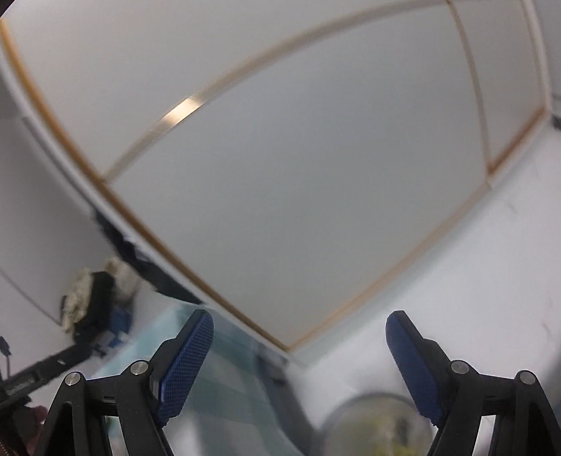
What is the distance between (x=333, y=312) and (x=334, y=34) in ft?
1.897

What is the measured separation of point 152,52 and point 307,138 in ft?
0.869

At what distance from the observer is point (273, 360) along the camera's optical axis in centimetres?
64.8

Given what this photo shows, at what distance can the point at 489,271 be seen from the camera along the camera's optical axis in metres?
0.536

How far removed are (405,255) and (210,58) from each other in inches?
23.03

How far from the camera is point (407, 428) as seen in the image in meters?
0.377

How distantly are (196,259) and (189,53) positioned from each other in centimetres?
31.2

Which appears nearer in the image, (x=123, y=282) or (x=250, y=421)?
(x=250, y=421)

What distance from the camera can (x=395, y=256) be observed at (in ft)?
1.898

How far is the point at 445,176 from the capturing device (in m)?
0.519

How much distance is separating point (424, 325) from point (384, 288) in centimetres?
15.2

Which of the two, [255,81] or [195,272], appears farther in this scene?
[195,272]

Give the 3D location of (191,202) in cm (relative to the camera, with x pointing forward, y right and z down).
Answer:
(36.5, -13.1, -3.8)

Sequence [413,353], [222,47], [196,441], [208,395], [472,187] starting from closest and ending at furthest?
[413,353], [196,441], [222,47], [208,395], [472,187]

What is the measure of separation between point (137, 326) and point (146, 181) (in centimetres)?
137.7

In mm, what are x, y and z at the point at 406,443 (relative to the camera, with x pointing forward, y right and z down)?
(353, 253, 449)

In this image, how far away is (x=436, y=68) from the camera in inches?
15.10

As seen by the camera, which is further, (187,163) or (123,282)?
(123,282)

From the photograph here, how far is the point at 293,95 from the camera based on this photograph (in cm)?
34.3

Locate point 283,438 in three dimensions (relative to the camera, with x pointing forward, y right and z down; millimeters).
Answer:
(377, -4, 397)

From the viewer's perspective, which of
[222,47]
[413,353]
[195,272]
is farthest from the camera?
[195,272]

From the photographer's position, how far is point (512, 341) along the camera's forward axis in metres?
0.379

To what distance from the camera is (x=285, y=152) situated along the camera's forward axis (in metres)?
0.380
